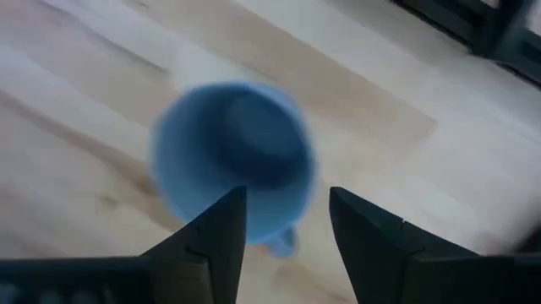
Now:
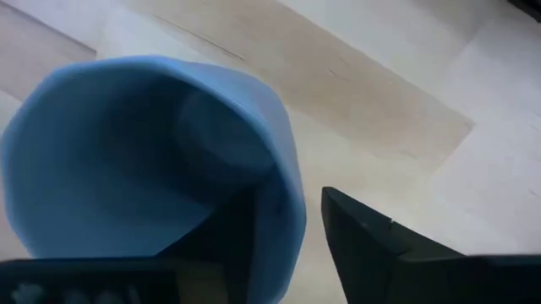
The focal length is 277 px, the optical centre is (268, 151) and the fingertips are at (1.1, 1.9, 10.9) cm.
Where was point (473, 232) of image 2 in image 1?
[441, 206]
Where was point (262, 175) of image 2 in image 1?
[292, 161]
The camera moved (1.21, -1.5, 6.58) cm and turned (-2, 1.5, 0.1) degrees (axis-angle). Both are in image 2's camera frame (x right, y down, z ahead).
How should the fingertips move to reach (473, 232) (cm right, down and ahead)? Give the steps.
In image 1: (441, 206)
Lens distortion: small
Without the rotation = (441, 206) rotated by (2, -1.5, -0.1) degrees = (430, 195)
Shift in x = 430 − 473 = -43 px
Pixels from centre = 430 − 268 = 162 px
Depth = (focal length × move right − pixels from centre × move ahead) ÷ shift = (277 × 1.21 − 162 × 6.58) ÷ (-43) = (335.17 − 1065.96) ÷ (-43) = -730.79 ÷ (-43) = 17.0 cm
Right of the camera ≈ 12.8 cm
Down from the camera ≈ 5.1 cm
Offset = (right, down, depth) − fingertips = (12.8, 5.1, 17.0) − (1.1, 1.9, 10.9) = (11.7, 3.2, 6.1) cm
Between the fingers? no
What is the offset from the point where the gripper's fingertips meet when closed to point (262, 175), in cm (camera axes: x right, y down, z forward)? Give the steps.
In image 1: (292, 161)
Lens distortion: small
Without the rotation = (292, 161) rotated by (2, -1.5, -0.1) degrees = (285, 151)
Shift in y = 151 − 175 = -24 px
Pixels from centre = 151 − 151 = 0 px
Depth = (focal length × move down − pixels from centre × move ahead) ÷ shift = (277 × (-1.5) − 0 × 6.58) ÷ (-24) = (-415.5 − 0) ÷ (-24) = -415.5 ÷ (-24) = 17.3 cm
Right of the camera = (x − centre x) × depth ÷ focal length = (262 − 268) × 17.3 ÷ 277 = -0.4 cm
Down from the camera = (y − centre y) × depth ÷ focal length = (175 − 151) × 17.3 ÷ 277 = 1.5 cm
Offset = (right, down, depth) − fingertips = (-0.4, 1.5, 17.3) − (1.1, 1.9, 10.9) = (-1.5, -0.4, 6.4) cm
Between the fingers? no
